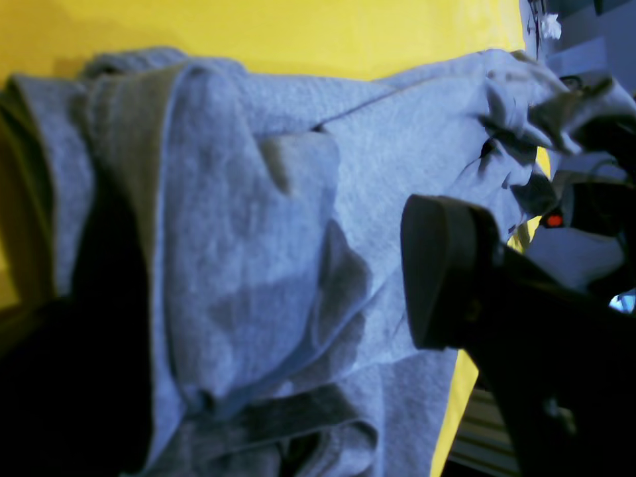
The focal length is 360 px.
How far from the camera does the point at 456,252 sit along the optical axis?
7.6 cm

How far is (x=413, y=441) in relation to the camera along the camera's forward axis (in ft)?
0.54

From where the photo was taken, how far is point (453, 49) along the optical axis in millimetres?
308

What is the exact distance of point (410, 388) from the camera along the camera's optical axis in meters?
0.18

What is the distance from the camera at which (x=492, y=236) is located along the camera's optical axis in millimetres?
77

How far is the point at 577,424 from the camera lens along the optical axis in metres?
0.06

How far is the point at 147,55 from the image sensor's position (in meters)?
0.10

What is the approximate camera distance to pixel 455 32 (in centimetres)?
31.4

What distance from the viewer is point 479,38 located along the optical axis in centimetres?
37.8

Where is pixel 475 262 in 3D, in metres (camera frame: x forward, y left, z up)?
(0.076, -0.033, -0.005)
